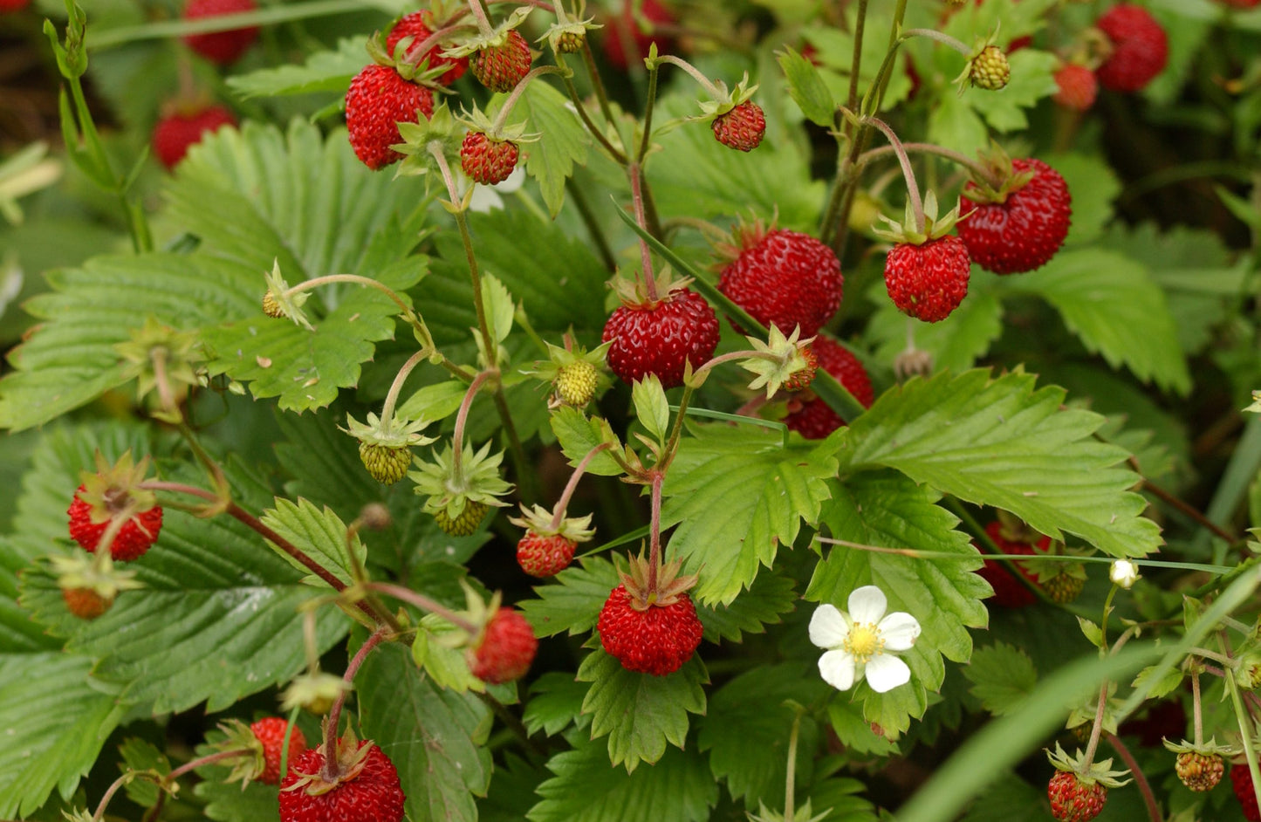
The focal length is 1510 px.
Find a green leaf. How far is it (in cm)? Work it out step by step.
Location: (1005, 456)
Edge pixels: (874, 406), (1159, 530)
Apparent size = sqrt((1159 - 874)^2 + (530 - 406)^2) = 311 px
True size: about 3.8 cm
Distance from the camera = focal length * true size / apparent size = 1510 * 3.8 / 311 = 18.5 cm
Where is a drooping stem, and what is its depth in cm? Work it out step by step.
Location: (340, 702)
Edge pixels: (320, 777), (377, 628)
Apparent size = sqrt((377 - 320)^2 + (777 - 628)^2) = 160 px
True size: about 1.7 cm
Distance from the camera = focal length * true size / apparent size = 1510 * 1.7 / 160 = 16.0 cm
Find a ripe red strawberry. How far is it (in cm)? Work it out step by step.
Location: (782, 279)
Edge pixels: (717, 247), (838, 306)
Apparent size = sqrt((838 - 717)^2 + (306 - 247)^2) = 135 px
True size: about 1.6 cm
Distance from the camera = focal length * true size / apparent size = 1510 * 1.6 / 135 = 17.9 cm
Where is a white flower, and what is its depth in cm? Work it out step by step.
Location: (863, 642)
Edge pixels: (810, 624), (909, 668)
Apparent size = sqrt((909 - 810)^2 + (668 - 624)^2) = 108 px
True size: about 1.2 cm
Distance from the camera = focal length * true size / apparent size = 1510 * 1.2 / 108 = 16.8 cm
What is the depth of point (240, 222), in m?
0.224
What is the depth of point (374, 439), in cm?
16.7
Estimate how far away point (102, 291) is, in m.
0.208
